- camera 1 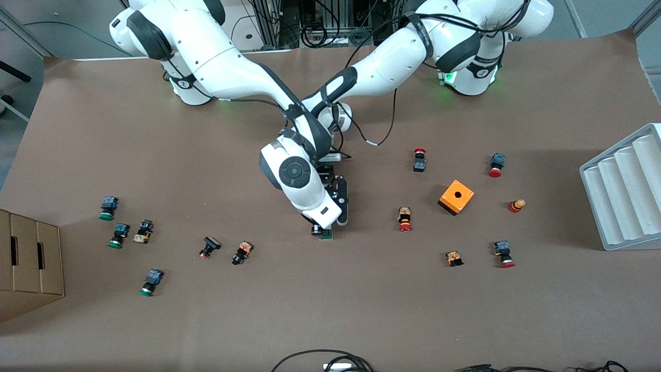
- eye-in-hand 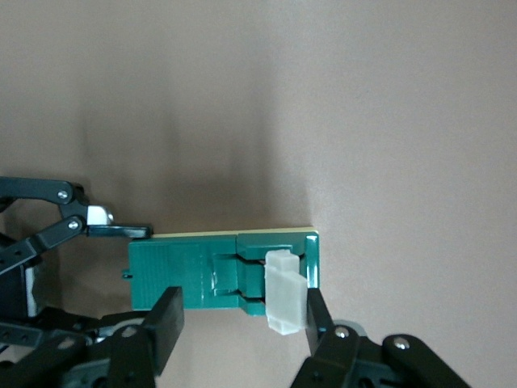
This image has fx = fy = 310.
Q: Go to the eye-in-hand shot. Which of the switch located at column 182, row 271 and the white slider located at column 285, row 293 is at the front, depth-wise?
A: the white slider
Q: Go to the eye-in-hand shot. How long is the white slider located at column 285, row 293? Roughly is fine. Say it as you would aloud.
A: four centimetres
